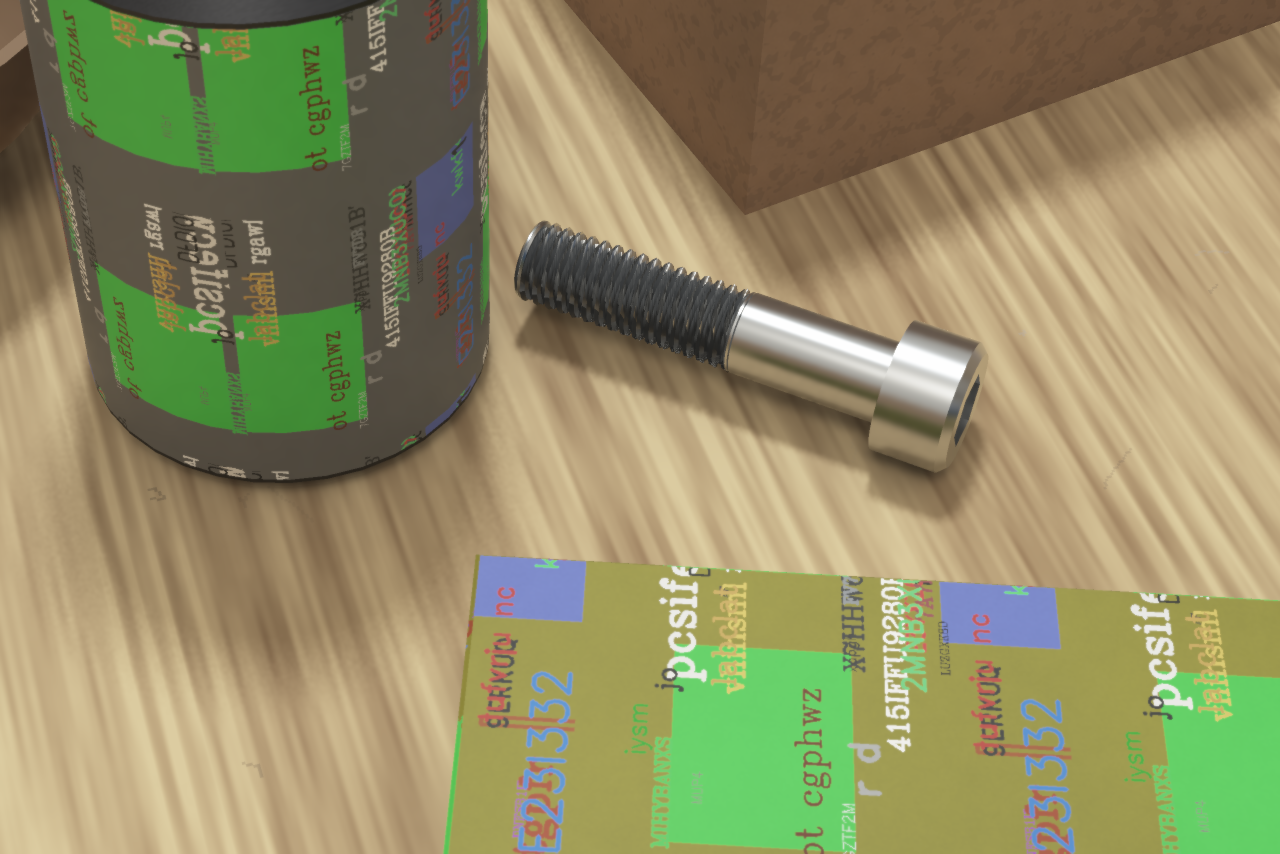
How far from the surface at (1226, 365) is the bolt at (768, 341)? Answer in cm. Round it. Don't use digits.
Nine centimetres.
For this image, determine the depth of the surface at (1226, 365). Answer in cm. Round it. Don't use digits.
Forty-five centimetres.
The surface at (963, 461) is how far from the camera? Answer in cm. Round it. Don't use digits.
Forty-three centimetres.
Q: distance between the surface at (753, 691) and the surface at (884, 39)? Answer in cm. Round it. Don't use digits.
Fifteen centimetres.
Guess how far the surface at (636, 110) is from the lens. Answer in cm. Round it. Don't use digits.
Forty-nine centimetres.
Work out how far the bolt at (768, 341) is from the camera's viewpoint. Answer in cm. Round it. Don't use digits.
Forty-two centimetres.
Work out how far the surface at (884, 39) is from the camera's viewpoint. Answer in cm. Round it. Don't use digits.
Forty-six centimetres.
